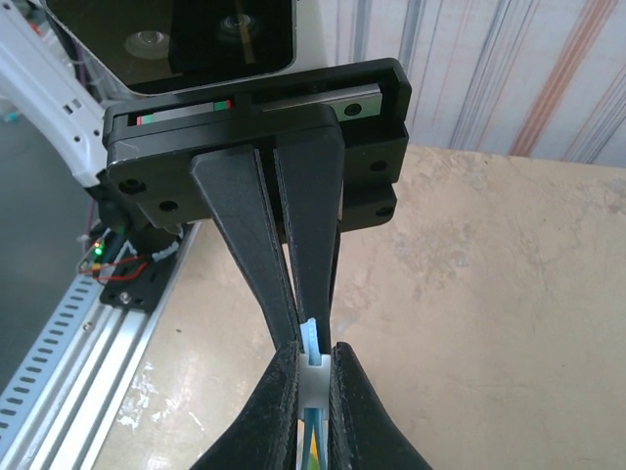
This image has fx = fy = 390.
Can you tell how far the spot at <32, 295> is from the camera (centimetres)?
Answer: approx. 48.3 centimetres
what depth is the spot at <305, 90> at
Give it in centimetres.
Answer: approx. 12.7 centimetres
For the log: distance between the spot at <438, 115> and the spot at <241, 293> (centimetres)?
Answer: approx. 44.2 centimetres
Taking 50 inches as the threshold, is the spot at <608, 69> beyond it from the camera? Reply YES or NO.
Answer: NO
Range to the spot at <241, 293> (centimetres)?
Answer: approx. 47.3 centimetres
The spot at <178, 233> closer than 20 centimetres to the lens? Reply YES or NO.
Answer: NO
